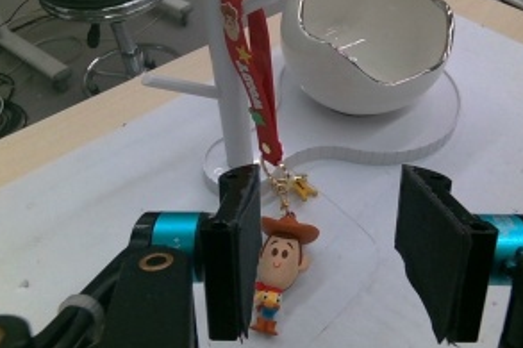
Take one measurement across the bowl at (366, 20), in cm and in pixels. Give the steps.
True size ≈ 13.0 cm
Edges: (282, 39), (450, 39)
Size in the image = 450 − 282 = 168 px
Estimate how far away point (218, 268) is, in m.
0.078
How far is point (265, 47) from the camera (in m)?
0.200
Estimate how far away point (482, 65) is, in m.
0.408
